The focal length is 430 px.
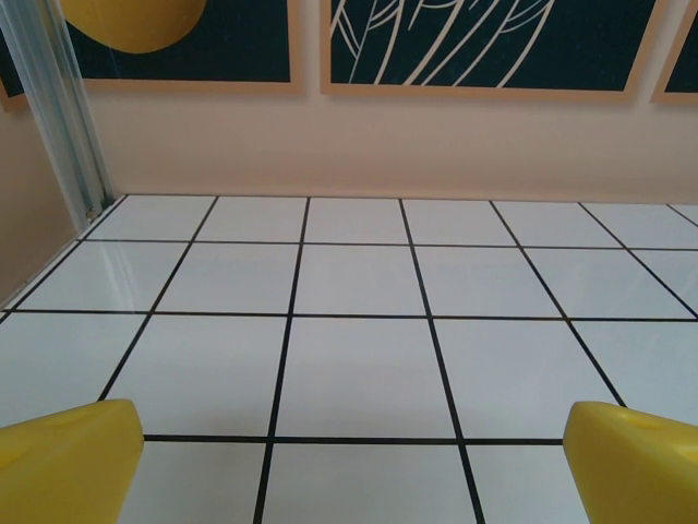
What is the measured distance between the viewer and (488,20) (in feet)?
1.36

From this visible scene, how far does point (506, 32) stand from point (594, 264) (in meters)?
0.24

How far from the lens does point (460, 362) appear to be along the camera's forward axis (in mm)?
273

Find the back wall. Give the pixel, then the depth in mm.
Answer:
(360, 142), 479 mm

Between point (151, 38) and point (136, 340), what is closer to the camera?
point (136, 340)

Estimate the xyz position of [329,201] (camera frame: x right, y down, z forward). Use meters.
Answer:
(-0.018, -0.068, 0.466)

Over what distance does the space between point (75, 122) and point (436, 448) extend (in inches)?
18.71

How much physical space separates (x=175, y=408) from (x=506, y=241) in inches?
12.21

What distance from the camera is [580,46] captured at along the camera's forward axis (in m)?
0.42

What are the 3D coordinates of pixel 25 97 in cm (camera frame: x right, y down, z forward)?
(-31.1, -16.1, 41.4)

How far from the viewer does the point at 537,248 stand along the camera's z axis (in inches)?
15.45

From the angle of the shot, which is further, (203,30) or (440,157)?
(440,157)

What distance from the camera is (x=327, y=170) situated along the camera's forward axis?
497mm

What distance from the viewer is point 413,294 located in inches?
13.06

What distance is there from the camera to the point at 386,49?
430 mm

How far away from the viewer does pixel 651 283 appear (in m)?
0.35

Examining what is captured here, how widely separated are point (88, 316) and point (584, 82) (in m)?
0.50

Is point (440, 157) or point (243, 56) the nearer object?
point (243, 56)
